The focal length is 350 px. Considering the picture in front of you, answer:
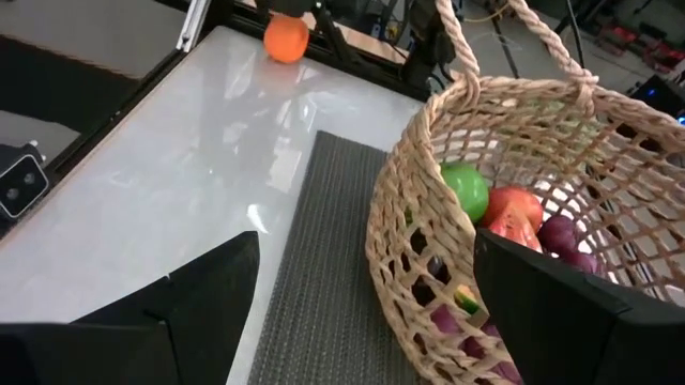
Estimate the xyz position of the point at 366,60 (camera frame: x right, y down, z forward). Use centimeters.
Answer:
(5.1, -24.4, 64.0)

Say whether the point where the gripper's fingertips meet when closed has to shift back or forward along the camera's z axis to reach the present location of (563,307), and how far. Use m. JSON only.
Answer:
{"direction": "back", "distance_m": 0.040}

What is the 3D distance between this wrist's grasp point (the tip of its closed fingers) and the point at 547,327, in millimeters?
50

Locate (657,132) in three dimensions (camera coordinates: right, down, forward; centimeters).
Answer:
(27.1, -5.2, 29.2)

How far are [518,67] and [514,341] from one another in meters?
4.120

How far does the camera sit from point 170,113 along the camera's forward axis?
1.422ft

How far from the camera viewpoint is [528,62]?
3761mm

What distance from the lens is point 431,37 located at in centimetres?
55.2

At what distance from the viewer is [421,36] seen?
1.810 feet

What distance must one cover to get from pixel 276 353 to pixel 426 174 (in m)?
0.195

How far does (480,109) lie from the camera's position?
13.08 inches

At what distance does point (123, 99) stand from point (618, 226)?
0.598m

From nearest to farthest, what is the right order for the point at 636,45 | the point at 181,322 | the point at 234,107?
the point at 181,322, the point at 234,107, the point at 636,45

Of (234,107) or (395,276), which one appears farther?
(234,107)

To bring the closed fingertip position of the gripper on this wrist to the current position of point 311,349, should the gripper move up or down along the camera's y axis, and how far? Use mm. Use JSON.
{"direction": "down", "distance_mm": 118}

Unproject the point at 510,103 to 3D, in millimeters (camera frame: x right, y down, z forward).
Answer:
(162, -85, 326)

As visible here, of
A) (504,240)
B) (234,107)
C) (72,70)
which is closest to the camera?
(504,240)

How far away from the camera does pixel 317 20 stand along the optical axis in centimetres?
57.9

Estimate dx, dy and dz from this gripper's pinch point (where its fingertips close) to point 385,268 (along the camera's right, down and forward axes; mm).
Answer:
(26, 40, 159)

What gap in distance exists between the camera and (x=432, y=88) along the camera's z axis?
0.628 metres

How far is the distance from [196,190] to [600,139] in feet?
1.377

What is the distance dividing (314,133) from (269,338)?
0.290 metres

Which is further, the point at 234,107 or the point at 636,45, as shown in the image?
the point at 636,45

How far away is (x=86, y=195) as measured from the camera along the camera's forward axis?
0.330 metres

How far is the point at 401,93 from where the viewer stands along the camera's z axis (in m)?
0.639

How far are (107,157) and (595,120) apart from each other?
0.494 meters

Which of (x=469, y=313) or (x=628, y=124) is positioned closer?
(x=469, y=313)
